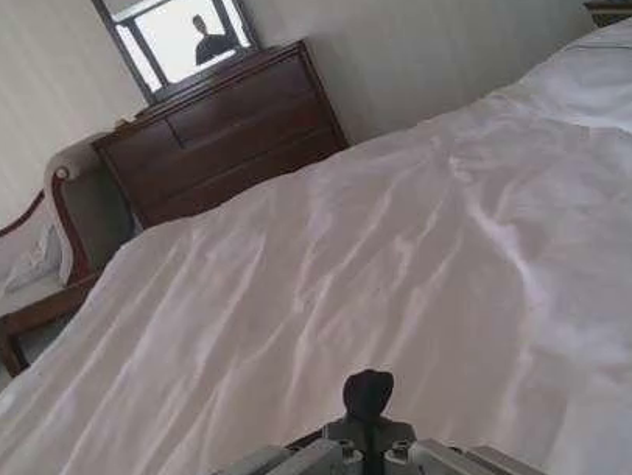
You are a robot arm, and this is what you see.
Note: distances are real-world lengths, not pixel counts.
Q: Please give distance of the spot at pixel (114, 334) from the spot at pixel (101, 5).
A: Estimated: 2.69 m.
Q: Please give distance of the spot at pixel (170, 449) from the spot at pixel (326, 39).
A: Estimated: 3.03 m.
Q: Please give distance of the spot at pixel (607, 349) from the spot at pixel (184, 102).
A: Estimated: 2.77 m.
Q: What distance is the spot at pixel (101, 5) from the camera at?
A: I'd estimate 3.28 m.
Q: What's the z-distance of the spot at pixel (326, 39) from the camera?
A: Roughly 3.39 m from the viewpoint.
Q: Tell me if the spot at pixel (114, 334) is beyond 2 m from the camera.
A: no
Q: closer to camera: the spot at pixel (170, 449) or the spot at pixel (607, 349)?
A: The spot at pixel (607, 349) sits closer.
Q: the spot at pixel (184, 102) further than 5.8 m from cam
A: no
